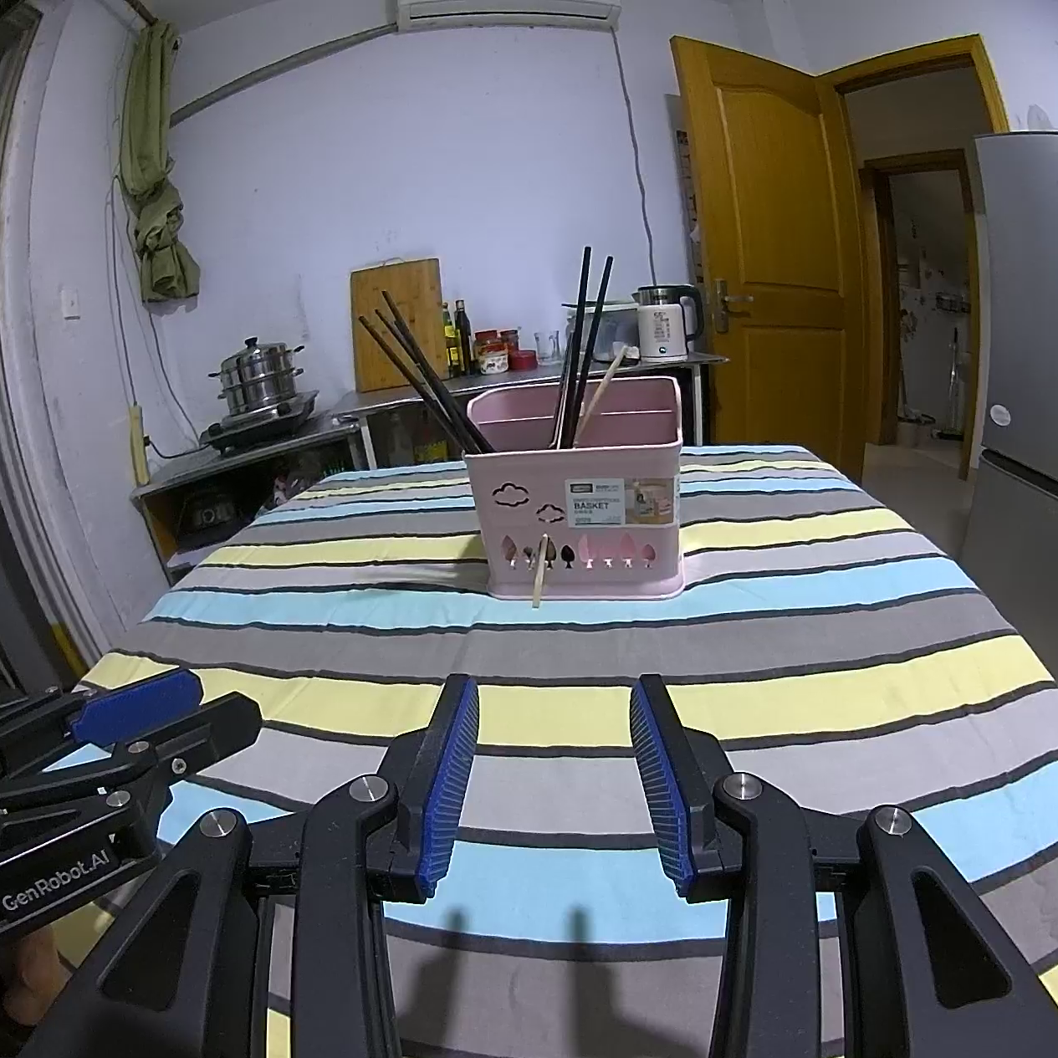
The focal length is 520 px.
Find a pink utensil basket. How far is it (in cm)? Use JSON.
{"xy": [606, 496], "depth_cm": 33.2}
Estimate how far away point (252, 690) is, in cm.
30.2
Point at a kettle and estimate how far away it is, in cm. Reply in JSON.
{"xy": [662, 334], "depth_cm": 140.1}
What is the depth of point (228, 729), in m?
0.135
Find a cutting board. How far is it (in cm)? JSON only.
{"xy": [411, 281], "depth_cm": 150.8}
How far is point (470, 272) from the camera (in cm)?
158.5
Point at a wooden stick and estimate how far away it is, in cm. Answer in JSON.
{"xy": [602, 386], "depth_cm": 34.8}
